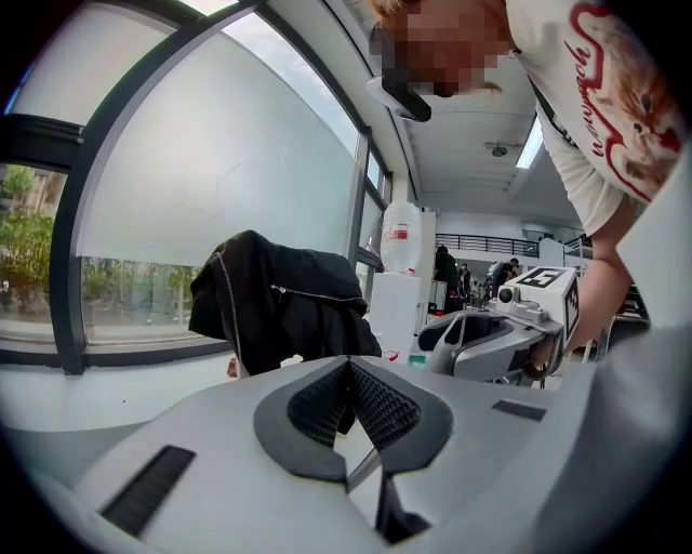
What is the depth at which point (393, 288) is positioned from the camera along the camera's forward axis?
35.10 inches

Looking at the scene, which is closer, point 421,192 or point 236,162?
point 236,162

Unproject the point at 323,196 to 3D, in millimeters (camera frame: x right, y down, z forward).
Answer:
(-182, -624, 1170)

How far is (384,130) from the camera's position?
1.51 m

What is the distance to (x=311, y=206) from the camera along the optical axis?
108.3 centimetres

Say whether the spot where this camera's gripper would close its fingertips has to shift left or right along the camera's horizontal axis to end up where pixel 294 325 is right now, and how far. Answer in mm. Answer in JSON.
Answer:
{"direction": "left", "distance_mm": 124}

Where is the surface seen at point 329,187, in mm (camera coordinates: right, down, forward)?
(-146, -720, 1205)

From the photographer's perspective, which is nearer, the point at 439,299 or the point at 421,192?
the point at 439,299

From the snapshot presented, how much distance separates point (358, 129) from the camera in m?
1.46

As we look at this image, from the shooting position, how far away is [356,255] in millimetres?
1558

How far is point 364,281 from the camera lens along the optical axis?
200.3cm

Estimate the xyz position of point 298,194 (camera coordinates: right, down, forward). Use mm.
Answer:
(-314, -539, 965)

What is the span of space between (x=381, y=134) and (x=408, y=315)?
6.829 ft

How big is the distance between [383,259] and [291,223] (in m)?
0.62

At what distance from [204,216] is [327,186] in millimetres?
913

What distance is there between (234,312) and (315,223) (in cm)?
101.2

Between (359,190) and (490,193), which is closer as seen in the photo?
(359,190)

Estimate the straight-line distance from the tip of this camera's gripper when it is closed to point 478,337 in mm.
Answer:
159

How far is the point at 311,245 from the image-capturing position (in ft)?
3.76

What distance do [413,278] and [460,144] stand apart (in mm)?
2498

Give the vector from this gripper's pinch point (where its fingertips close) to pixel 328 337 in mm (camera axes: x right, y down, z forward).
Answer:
(-55, 95, 274)

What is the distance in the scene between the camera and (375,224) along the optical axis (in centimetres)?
205.5

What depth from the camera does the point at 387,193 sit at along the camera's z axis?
228.9 centimetres

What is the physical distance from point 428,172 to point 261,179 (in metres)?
2.98

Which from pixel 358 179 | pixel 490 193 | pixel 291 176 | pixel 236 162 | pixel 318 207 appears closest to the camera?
pixel 236 162

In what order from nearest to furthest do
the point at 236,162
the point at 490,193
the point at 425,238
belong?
the point at 236,162 → the point at 425,238 → the point at 490,193

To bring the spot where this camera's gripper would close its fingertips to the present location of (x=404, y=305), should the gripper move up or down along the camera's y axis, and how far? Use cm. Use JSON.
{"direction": "down", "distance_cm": 10.7}
